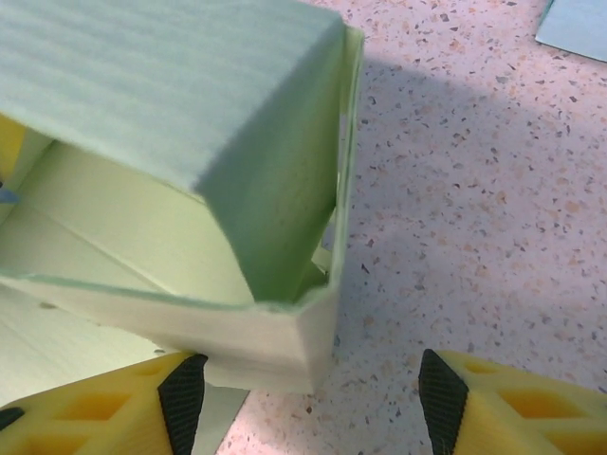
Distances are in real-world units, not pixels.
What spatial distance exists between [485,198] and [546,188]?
0.073 feet

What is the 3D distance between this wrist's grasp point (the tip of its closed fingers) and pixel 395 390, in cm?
5.0

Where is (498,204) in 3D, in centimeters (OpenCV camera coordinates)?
(7.3, -1.0, 13.9)

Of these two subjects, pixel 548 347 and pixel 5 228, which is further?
pixel 5 228

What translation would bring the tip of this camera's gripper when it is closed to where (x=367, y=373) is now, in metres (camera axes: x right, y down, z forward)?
(0.021, 0.016, 0.038)

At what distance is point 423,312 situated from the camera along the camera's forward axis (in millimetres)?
133

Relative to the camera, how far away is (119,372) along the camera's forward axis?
0.252 ft

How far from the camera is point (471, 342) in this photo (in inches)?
5.03

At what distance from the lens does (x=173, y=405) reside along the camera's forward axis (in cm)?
7.6

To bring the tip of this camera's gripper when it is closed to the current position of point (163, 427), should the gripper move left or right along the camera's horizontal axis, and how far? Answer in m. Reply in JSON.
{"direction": "left", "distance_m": 0.029}

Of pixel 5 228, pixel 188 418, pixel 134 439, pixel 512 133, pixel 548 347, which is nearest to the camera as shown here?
pixel 134 439

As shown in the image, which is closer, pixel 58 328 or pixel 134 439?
pixel 134 439

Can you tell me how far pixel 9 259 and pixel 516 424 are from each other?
0.664ft

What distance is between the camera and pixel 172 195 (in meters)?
0.163

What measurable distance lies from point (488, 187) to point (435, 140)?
0.028 meters

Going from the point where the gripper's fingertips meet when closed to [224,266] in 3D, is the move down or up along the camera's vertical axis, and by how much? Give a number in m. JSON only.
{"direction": "up", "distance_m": 0.020}

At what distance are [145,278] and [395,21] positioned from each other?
0.160m

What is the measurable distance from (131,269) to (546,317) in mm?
160

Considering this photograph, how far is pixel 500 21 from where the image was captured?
0.160 m

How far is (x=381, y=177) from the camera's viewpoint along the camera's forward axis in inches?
5.90

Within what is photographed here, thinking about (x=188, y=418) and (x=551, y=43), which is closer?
(x=188, y=418)

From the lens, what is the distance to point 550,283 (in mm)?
128

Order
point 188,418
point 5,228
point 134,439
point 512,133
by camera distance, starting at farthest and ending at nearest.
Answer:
point 5,228 → point 512,133 → point 188,418 → point 134,439

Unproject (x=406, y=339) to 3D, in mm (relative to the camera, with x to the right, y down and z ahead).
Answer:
(36, 39, 132)

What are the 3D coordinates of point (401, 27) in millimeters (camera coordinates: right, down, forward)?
(44, -93, 168)

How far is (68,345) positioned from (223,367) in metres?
0.089

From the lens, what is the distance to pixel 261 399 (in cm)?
13.5
